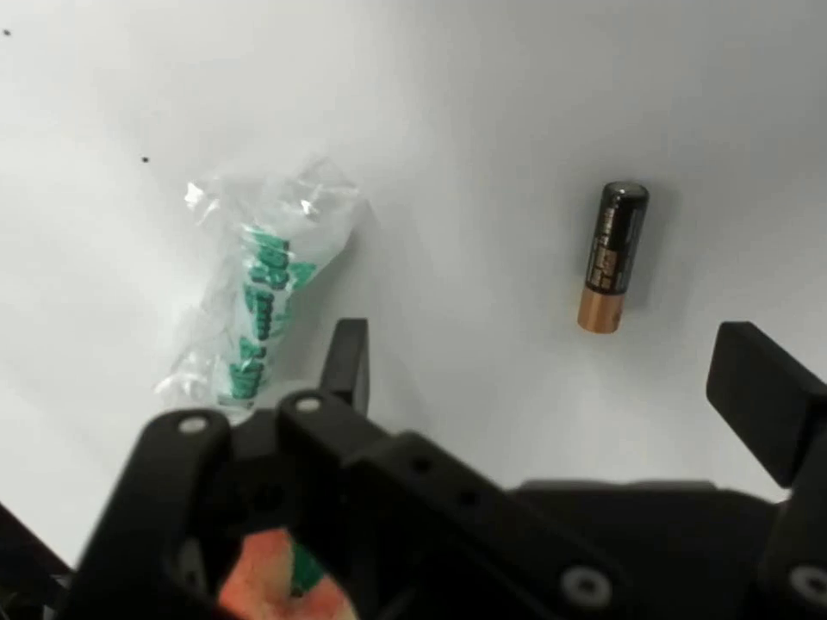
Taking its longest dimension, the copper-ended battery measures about 5.0 centimeters.
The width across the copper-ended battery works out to 1.4 centimeters.
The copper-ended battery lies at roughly 18.9 centimeters from the camera.
